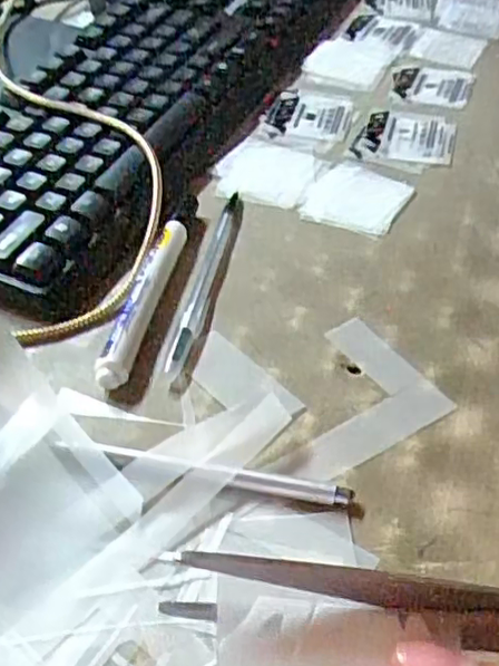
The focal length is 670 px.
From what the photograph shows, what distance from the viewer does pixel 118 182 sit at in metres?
0.39

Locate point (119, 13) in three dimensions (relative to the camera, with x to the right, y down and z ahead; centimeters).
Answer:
(-9.3, -22.1, 52.1)

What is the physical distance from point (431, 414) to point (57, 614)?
0.17 m

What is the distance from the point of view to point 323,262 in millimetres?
373

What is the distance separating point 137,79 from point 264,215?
0.440 ft

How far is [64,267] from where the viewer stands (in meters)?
0.35

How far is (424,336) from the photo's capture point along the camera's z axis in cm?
32.9

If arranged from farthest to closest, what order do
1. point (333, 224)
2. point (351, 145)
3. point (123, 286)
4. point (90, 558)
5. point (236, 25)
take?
point (236, 25), point (351, 145), point (333, 224), point (123, 286), point (90, 558)

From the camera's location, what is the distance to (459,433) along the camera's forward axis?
282mm

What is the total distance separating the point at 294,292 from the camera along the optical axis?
1.164 feet

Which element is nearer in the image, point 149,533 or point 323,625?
point 323,625

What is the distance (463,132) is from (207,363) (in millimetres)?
260

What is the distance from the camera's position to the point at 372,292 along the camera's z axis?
1.160ft

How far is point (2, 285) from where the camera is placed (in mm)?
339

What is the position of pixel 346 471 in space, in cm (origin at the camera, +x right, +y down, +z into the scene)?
(4.0, 5.7, 26.9)

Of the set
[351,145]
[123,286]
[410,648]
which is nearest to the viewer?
[410,648]

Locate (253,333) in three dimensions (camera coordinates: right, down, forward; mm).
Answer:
(2, 2, 332)

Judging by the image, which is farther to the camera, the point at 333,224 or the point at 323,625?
the point at 333,224

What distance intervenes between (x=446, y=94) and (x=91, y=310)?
31.2 cm

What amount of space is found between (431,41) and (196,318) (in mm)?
357

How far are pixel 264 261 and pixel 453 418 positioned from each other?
0.14 meters

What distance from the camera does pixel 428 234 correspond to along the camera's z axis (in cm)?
39.2

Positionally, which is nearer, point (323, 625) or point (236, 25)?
point (323, 625)
